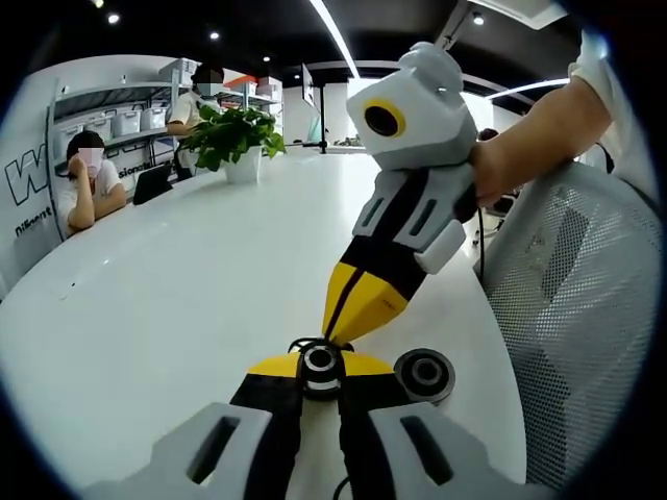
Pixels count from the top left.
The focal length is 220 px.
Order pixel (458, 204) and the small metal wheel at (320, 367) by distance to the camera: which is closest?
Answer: pixel (458, 204)
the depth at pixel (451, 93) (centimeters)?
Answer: 9
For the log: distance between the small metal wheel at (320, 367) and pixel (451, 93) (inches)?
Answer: 7
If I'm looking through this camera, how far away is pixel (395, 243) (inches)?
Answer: 5
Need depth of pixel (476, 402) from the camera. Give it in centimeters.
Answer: 10
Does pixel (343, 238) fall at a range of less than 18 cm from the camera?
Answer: No
